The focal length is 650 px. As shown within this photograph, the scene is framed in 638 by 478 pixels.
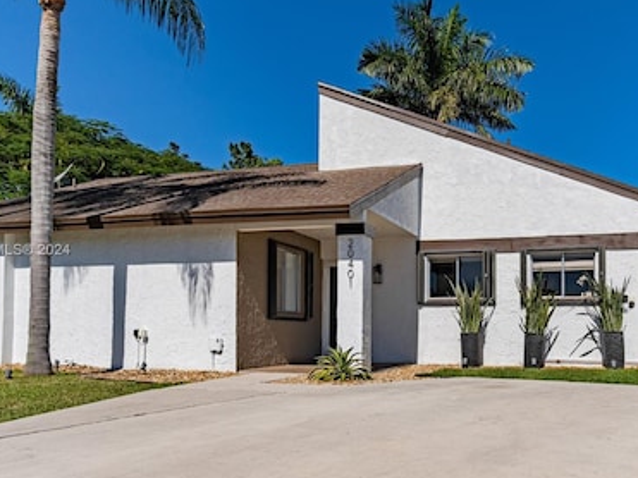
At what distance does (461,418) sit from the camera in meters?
6.49

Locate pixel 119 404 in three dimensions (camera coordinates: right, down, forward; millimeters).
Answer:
(-2354, 1991, 8150)

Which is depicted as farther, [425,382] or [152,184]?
[152,184]

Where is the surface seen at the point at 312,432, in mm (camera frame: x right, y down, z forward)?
(-53, 1799, 6097)

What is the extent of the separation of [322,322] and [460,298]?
3.53m

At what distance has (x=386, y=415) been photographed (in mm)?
6814

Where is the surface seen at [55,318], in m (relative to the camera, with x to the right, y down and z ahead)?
(-4.88, 1.51, 12.97)

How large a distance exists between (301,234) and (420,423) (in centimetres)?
781

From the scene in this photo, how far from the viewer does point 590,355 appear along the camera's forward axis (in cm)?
1191

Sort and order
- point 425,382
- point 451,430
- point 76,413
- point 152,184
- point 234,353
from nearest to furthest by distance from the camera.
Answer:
point 451,430 → point 76,413 → point 425,382 → point 234,353 → point 152,184

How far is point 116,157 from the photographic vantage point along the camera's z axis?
3040 cm

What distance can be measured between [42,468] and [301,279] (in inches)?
352

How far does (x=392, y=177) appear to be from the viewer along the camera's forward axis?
12404 mm

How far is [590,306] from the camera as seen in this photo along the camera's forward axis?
39.2 feet

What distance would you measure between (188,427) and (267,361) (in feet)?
19.5

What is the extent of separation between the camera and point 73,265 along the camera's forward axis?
13.0m

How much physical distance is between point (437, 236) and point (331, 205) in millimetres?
3667

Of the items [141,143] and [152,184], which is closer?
[152,184]

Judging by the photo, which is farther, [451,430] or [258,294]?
[258,294]

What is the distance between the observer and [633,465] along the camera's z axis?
15.2ft

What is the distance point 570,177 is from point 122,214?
838 centimetres

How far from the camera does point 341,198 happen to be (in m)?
11.0

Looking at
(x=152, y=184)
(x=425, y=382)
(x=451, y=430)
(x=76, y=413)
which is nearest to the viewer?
(x=451, y=430)
